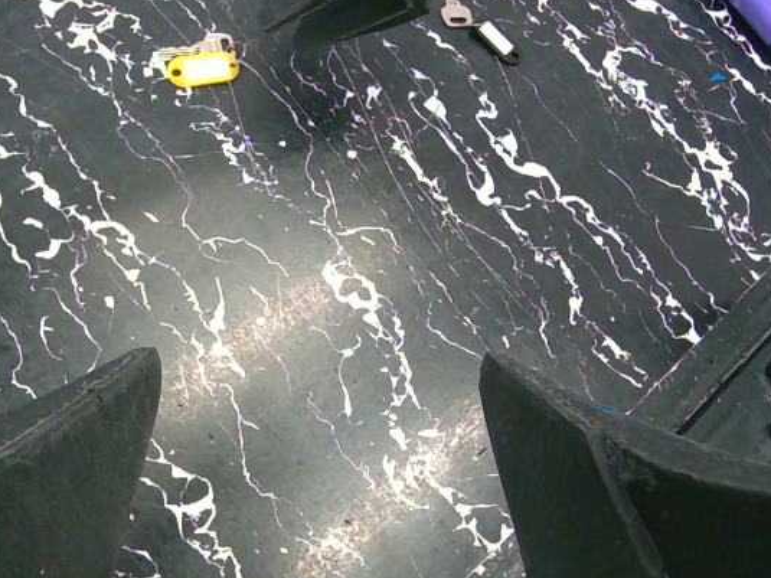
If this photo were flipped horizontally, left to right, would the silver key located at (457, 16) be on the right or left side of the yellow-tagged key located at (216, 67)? Left.
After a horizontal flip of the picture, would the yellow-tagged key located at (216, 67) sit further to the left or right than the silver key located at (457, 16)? Right.
